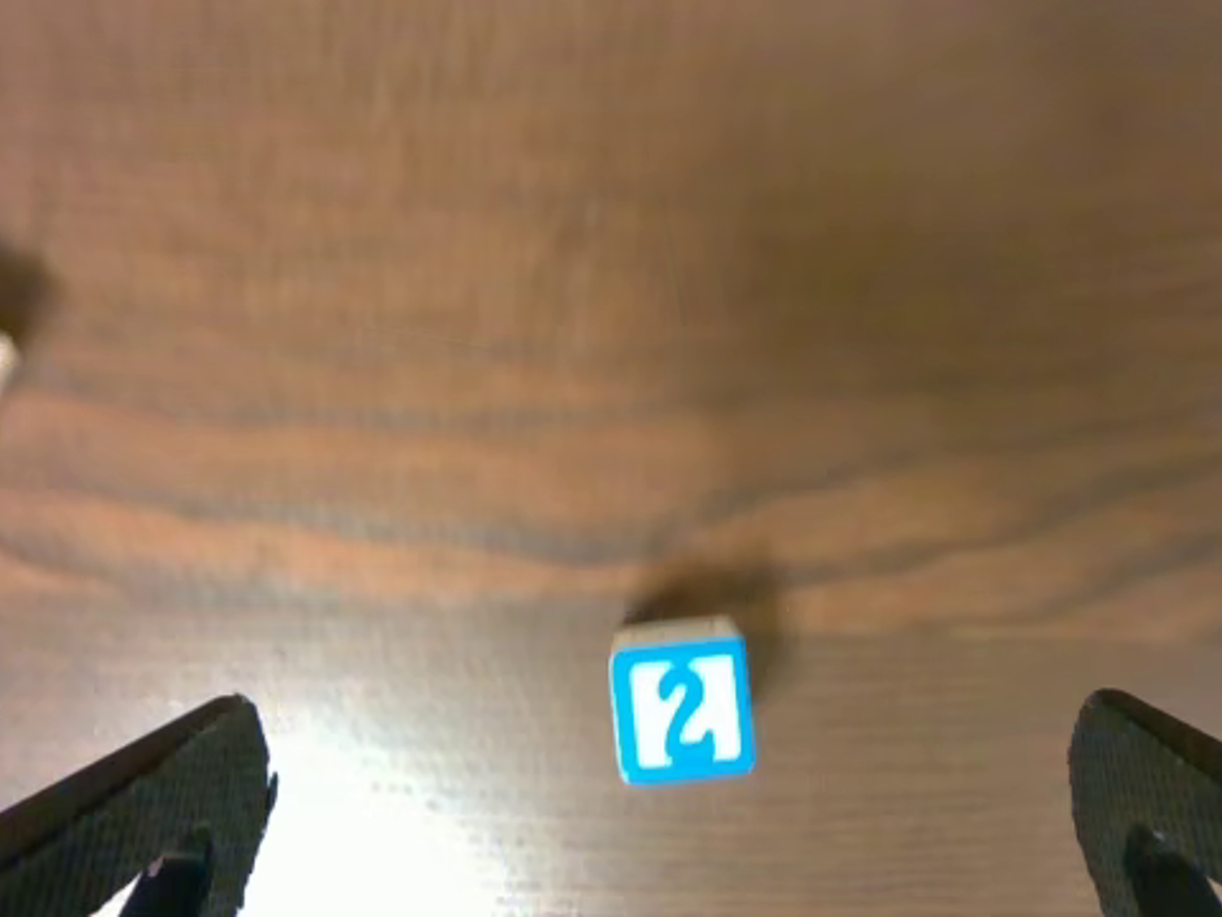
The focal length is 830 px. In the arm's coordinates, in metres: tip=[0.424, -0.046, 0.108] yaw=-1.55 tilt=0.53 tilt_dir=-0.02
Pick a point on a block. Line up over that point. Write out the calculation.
Block: at (678, 663)
Going straight down, the gripper lands at: (649, 652)
Error right in the picture ≈ 0.007 m
Error up in the picture ≈ -0.002 m
Picture right, in the arm's axes = (cos(yaw), sin(yaw)) = (cos(-1.55), sin(-1.55)) = (0.021, -1.000)
Picture up, in the arm's axes = (-sin(yaw), cos(yaw)) = (1.000, 0.021)
Move = error right * picture right + error up * picture up = 0.007 * (0.021, -1.000) + (-0.002) * (1.000, 0.021) = (-0.002, -0.007) m
Target = tip + move = (0.424, -0.046) + (-0.002, -0.007) = (0.422, -0.053) m
Distance to move = sqrt((-0.002)^2 + (-0.007)^2) = 0.007 m
Lined up to begin with (within 0.02 m)? 0.007 < 0.02, so yes
